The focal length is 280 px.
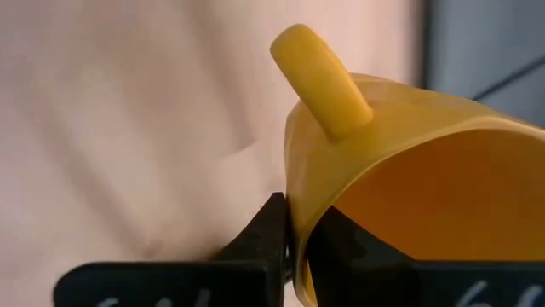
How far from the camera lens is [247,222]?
315 millimetres

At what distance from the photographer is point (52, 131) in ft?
0.644

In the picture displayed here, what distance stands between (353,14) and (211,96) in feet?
0.599

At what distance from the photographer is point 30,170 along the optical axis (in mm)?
197

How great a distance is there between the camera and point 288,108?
0.294 metres

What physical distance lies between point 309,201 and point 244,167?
0.693ft

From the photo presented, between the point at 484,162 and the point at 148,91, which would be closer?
the point at 484,162

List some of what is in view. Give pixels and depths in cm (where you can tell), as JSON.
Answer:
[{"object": "handle", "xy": [319, 81], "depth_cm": 7.8}, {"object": "orange mug", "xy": [400, 170]}]

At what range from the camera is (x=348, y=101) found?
79mm

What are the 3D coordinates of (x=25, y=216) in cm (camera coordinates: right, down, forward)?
(-18.3, 4.5, 20.5)

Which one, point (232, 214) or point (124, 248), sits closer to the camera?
point (124, 248)

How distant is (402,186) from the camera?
131mm

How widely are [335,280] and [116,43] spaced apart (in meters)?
0.214

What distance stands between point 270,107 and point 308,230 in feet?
0.704

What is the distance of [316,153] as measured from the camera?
0.296 feet

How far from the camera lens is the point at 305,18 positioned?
27.0 cm

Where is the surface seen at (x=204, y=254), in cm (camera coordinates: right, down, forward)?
(-7.1, 10.7, 29.9)

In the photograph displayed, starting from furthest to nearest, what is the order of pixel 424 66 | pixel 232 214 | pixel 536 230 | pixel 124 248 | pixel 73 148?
1. pixel 424 66
2. pixel 232 214
3. pixel 124 248
4. pixel 73 148
5. pixel 536 230
